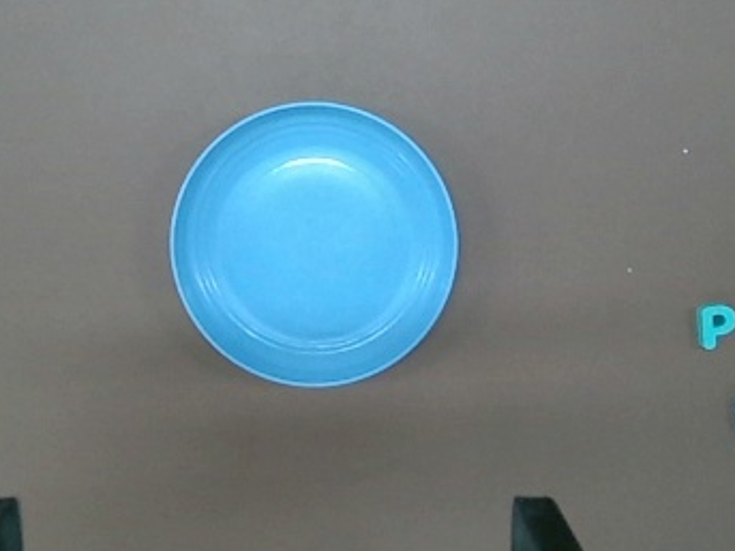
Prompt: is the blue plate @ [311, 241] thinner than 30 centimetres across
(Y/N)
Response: Y

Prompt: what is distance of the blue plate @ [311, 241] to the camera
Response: The range from the camera to the blue plate @ [311, 241] is 23.2 inches.

